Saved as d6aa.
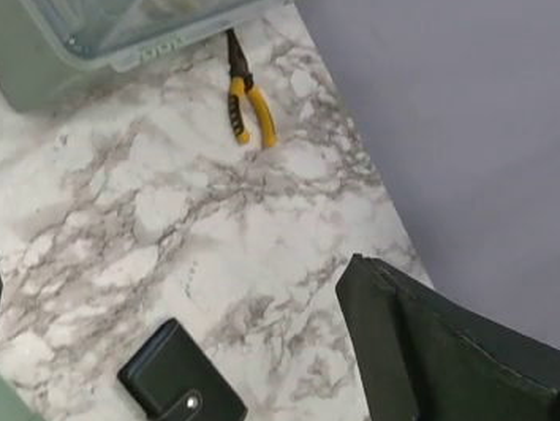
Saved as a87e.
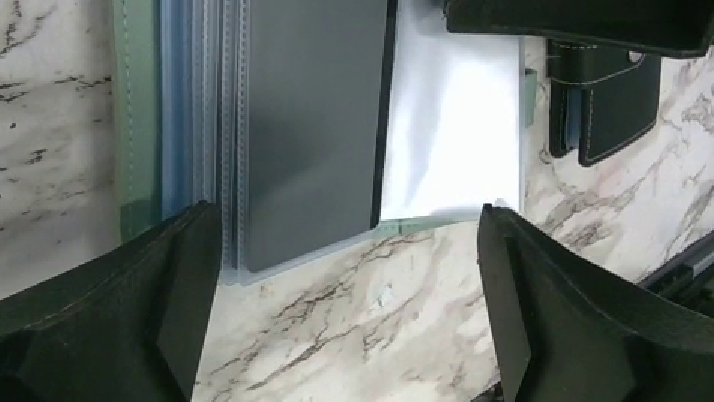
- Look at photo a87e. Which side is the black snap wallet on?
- Right.
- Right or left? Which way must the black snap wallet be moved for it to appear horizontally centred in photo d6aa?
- Right.
